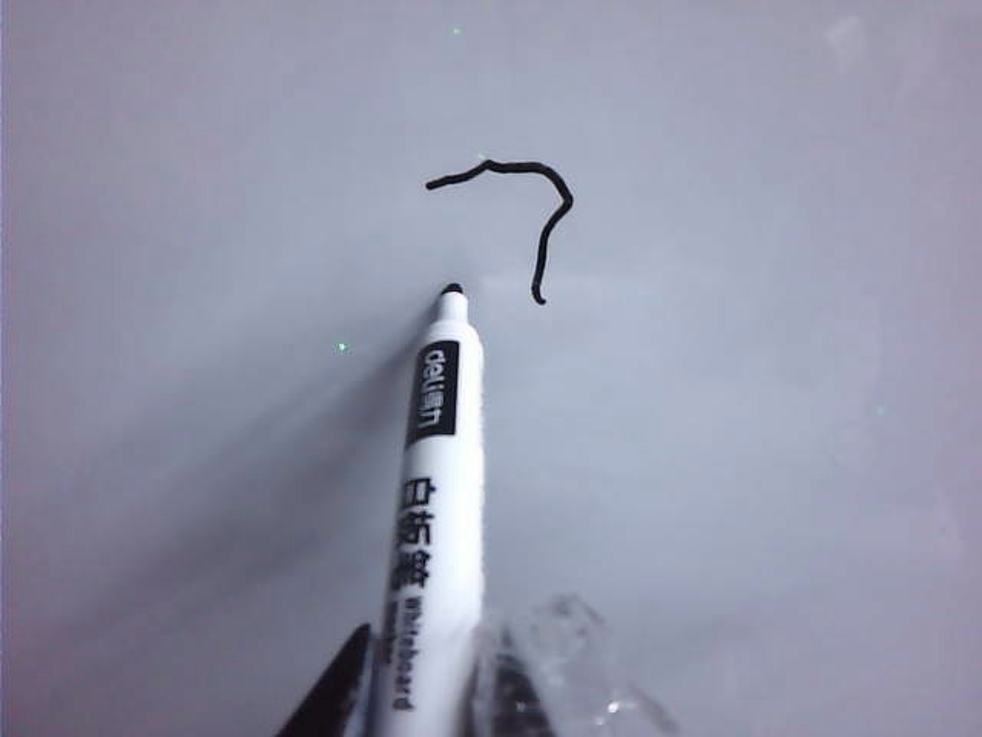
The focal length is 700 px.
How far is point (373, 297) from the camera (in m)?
0.17
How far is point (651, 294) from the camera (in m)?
0.15
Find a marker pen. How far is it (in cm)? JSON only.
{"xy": [431, 613], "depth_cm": 9.4}
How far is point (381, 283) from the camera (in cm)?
16.6
